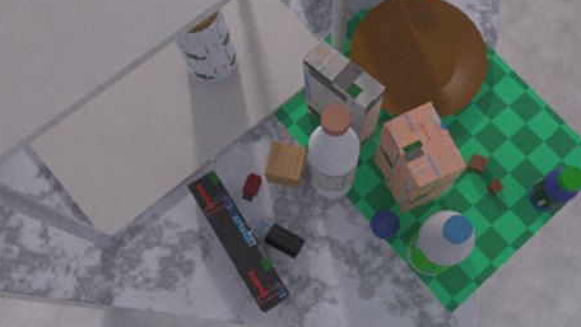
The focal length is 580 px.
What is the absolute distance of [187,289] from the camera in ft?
2.569

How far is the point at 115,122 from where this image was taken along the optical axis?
843 millimetres

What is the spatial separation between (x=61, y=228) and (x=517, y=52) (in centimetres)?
137.0

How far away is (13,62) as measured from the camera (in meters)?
0.528

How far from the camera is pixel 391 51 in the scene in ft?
2.822

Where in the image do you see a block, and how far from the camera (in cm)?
(286, 164), 77.6 cm

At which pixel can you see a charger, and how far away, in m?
[283,239], 0.767 m

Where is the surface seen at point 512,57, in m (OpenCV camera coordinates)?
(0.640, -0.304, 1.617)

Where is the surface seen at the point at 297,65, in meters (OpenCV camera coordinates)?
(0.013, -0.142, 0.853)

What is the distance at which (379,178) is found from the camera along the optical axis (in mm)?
810

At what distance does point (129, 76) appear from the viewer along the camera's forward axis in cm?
86.2

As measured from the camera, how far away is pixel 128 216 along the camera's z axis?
804mm

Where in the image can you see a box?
[343,88]

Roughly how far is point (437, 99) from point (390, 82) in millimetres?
74

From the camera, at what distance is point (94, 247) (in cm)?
80.7
